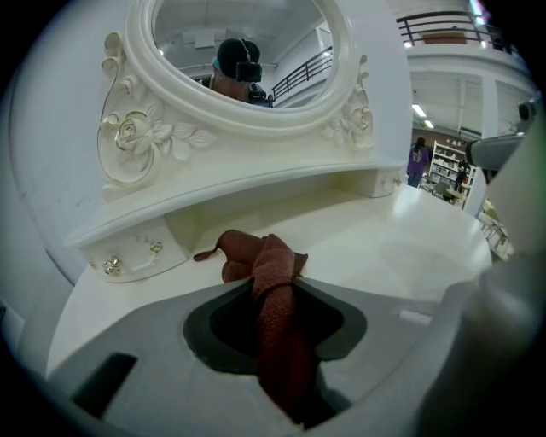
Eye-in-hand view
[INFO] point (312, 292) camera distance: 7.7 cm.
[INFO] point (334, 151) depth (from camera): 28.8 cm.
[INFO] point (243, 113) camera depth: 18.4 cm.
[INFO] point (351, 137) depth (from camera): 29.7 cm.
[INFO] depth reading for point (180, 120): 14.8 cm.
